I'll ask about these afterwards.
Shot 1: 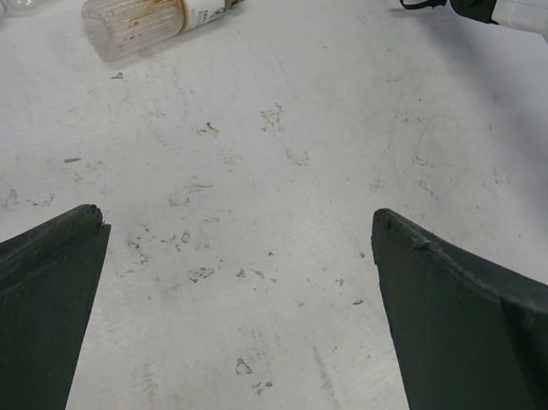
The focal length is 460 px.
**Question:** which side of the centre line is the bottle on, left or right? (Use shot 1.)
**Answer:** left

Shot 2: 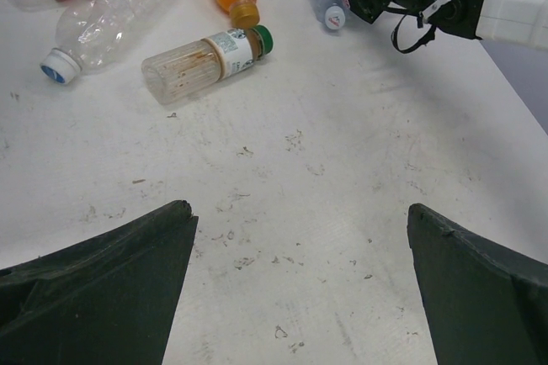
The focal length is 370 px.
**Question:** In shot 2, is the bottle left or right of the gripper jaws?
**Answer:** left

